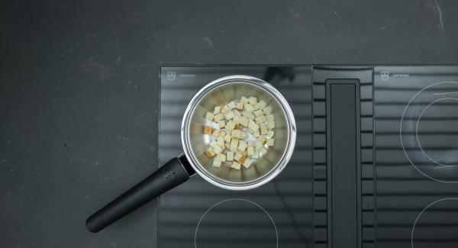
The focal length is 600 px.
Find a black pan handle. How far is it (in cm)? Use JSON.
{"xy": [142, 193], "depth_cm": 97.5}
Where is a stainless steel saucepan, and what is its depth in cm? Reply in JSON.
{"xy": [201, 144], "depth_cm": 101.2}
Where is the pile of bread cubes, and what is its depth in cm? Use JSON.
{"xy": [240, 132], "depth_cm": 101.2}
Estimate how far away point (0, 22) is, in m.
1.12
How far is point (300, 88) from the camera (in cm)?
101.5
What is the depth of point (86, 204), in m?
1.11
